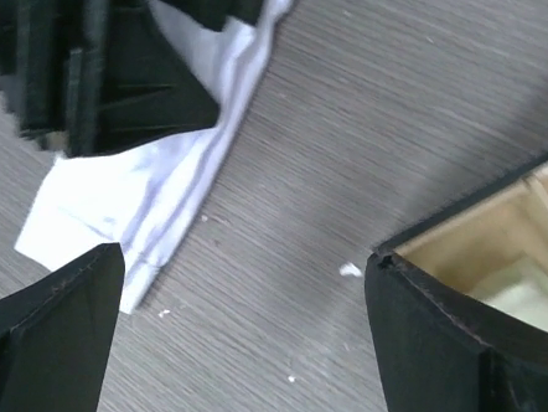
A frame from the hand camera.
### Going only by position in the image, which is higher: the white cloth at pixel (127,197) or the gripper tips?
In the image, the white cloth at pixel (127,197) appears higher than the gripper tips.

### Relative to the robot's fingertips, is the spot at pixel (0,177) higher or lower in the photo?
The spot at pixel (0,177) is higher in the photo.

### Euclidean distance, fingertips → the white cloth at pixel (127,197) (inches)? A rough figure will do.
6 in away.

